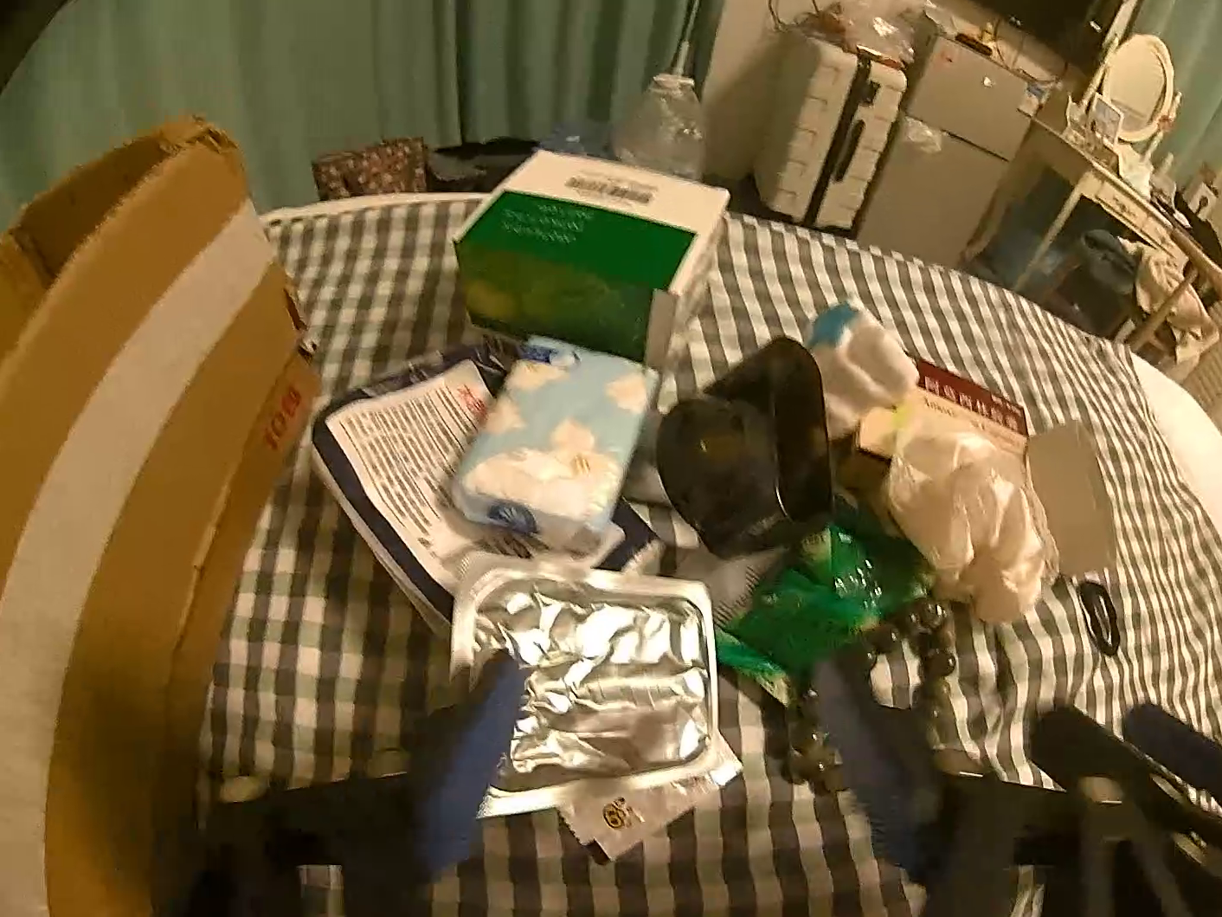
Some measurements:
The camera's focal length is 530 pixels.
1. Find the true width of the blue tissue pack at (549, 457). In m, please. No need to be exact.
Approx. 0.05 m
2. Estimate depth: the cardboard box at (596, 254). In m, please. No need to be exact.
Approx. 0.17 m
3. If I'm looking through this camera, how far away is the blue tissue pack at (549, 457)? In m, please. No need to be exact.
Approx. 0.16 m
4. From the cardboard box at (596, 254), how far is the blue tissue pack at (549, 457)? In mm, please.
Approx. 74 mm
